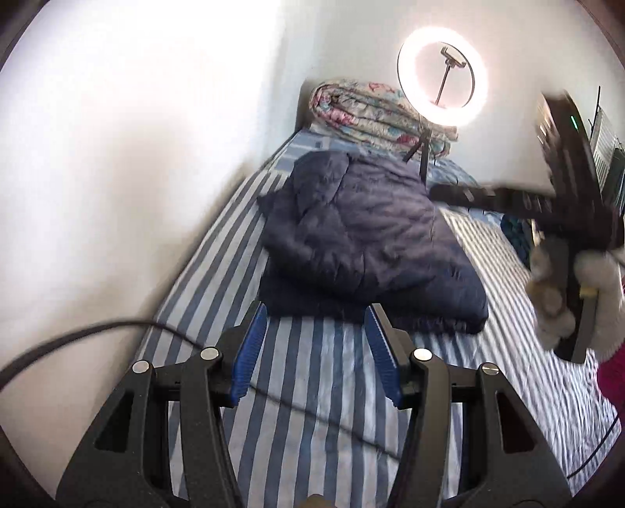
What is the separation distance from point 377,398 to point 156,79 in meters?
0.348

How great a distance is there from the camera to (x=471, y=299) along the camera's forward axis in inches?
9.01

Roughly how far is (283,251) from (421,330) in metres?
0.171

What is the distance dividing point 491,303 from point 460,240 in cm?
18.2

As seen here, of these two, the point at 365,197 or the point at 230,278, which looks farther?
the point at 365,197

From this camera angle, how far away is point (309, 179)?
357 mm

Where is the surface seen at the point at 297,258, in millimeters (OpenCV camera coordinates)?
(-16, 10, 230)

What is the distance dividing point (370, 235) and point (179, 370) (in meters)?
0.246

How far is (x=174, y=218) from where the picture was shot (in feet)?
0.838

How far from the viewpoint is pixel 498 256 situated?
44.0cm

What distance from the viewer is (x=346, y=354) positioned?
21.2cm

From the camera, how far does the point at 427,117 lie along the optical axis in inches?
18.46

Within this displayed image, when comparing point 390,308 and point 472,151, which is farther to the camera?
point 472,151

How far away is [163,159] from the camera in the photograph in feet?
0.665

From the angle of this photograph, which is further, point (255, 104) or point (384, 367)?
point (255, 104)

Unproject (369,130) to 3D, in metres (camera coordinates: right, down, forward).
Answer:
(0.253, -0.529, 0.983)

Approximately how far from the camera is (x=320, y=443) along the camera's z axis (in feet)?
0.468

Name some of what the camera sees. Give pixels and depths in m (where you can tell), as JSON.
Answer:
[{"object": "blue-and-white striped bed", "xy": [313, 391], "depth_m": 0.178}, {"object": "white wall", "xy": [137, 156], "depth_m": 0.160}, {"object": "rolled floral quilt", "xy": [367, 106], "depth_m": 0.922}, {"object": "black cable", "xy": [98, 332]}, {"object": "dark navy quilted jacket", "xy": [363, 242], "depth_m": 0.268}, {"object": "lit ring light", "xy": [443, 76]}]
